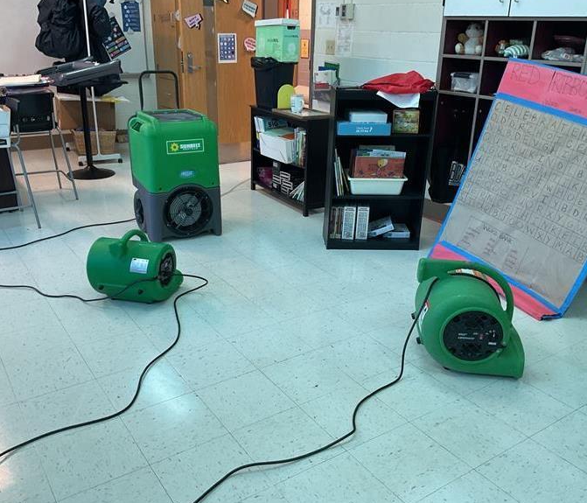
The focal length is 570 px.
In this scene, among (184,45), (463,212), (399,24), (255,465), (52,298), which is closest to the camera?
(255,465)

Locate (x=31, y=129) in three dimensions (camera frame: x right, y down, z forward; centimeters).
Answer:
(-202, -94, 436)

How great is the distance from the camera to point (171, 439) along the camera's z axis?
2.03m

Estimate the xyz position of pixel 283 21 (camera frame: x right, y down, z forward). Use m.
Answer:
(-0.08, -1.82, 4.49)

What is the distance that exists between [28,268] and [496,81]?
3258 mm

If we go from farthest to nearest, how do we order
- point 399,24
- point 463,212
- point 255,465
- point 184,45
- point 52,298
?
point 184,45, point 399,24, point 463,212, point 52,298, point 255,465

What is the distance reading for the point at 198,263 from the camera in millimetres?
3531

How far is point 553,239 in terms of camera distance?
3076mm

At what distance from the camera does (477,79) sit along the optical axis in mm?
3885

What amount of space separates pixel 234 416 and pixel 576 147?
2.24 meters

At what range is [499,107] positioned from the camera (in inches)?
134

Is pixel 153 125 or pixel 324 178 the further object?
pixel 324 178

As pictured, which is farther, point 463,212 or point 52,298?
point 463,212

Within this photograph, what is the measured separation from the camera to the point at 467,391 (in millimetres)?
2339

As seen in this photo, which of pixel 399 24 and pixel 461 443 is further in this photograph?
pixel 399 24

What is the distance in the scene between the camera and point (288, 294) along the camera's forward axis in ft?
10.3

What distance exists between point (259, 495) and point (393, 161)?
2.39m

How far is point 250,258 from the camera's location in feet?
11.9

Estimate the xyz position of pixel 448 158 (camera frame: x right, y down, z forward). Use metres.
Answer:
(1.14, -0.68, 4.17)

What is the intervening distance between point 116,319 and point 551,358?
2.08 metres

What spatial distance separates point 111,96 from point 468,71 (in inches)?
149

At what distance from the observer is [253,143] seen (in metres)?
5.01

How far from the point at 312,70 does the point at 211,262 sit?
8.66 ft
